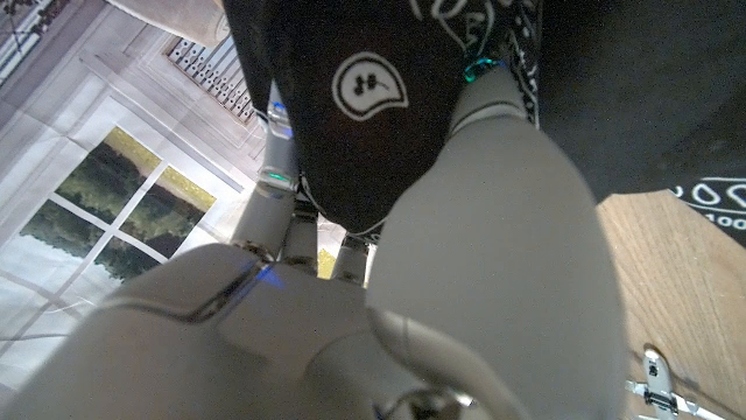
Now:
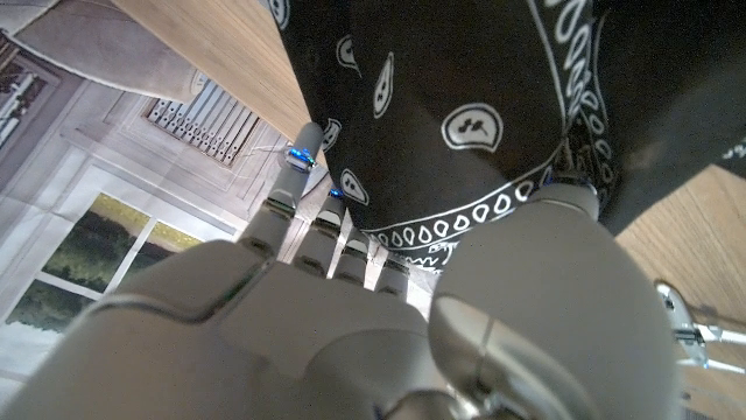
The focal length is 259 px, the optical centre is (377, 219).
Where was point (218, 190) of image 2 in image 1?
[231, 146]
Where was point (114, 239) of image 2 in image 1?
[125, 175]
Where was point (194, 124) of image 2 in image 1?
[214, 72]
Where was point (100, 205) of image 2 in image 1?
[115, 139]
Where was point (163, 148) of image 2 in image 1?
[181, 92]
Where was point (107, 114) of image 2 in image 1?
[128, 46]
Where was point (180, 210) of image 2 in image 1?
[191, 159]
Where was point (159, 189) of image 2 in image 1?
[172, 133]
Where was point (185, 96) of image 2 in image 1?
[209, 40]
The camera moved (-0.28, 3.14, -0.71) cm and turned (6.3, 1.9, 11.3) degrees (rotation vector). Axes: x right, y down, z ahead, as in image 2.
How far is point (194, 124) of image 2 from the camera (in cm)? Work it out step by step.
In image 1: (214, 72)
Lens distortion: small, but non-square pixels can throw off triangulation
Depth by eye: about 43.8 cm
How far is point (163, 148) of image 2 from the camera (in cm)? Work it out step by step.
In image 1: (181, 92)
Lens distortion: small, but non-square pixels can throw off triangulation
Depth by eye: about 42.2 cm
